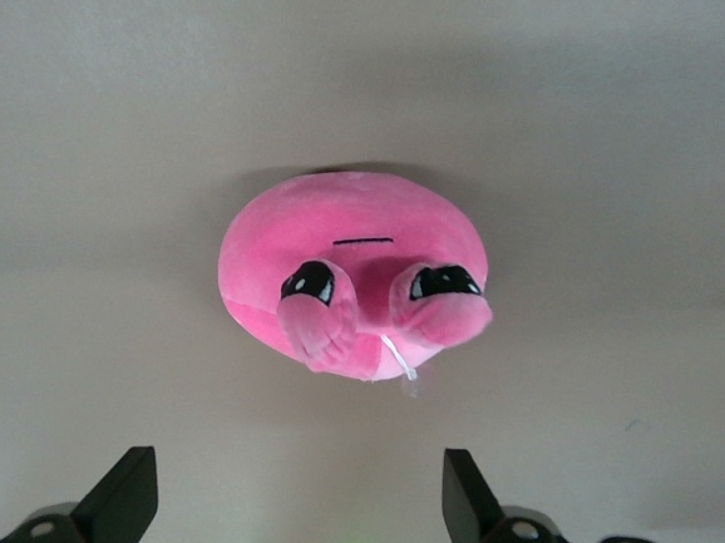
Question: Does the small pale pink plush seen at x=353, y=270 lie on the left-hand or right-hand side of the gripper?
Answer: Right

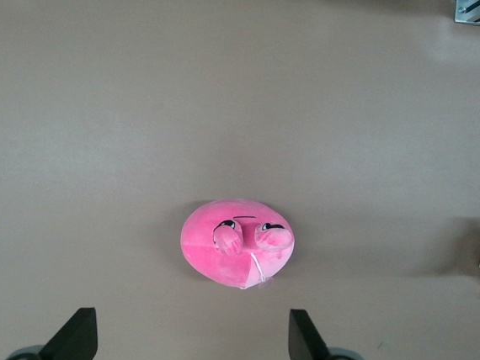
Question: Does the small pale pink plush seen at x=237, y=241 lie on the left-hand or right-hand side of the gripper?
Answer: Right

